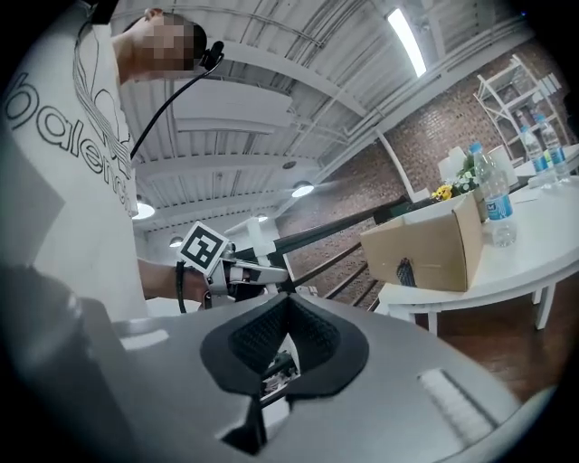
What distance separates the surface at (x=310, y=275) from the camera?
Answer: Roughly 0.69 metres.
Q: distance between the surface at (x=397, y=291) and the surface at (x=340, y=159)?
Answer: Roughly 3.50 metres.
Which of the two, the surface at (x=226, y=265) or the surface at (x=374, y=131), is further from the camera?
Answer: The surface at (x=374, y=131).
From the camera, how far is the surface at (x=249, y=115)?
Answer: Roughly 1.44 metres.
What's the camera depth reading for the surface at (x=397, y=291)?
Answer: Roughly 0.24 metres.
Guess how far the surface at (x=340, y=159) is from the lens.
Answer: Roughly 3.04 metres.
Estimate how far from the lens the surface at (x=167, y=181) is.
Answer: Roughly 2.11 metres.
